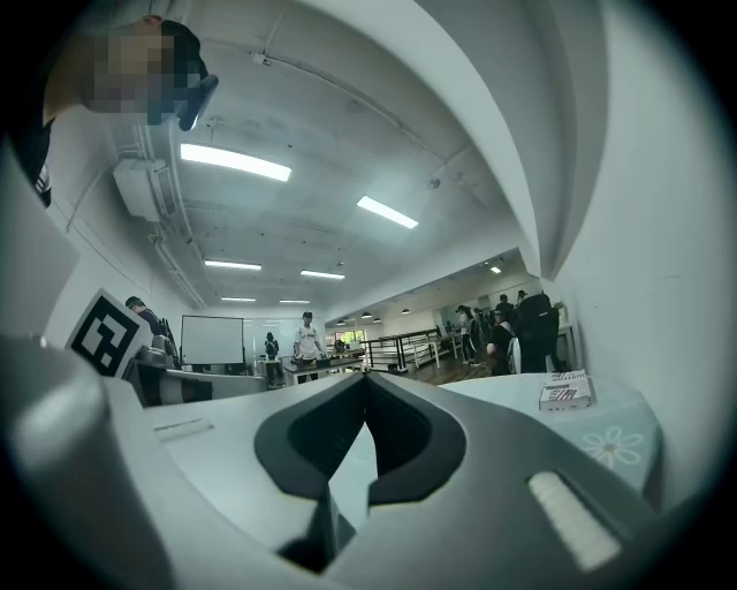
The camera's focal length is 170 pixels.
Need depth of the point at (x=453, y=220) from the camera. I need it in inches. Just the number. 132.0
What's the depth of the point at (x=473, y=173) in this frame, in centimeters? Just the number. 206.6
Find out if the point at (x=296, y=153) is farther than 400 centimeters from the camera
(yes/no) No
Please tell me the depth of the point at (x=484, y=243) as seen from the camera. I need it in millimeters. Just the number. 2948
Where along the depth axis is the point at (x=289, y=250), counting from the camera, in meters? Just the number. 4.265
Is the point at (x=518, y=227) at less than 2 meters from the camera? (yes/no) No
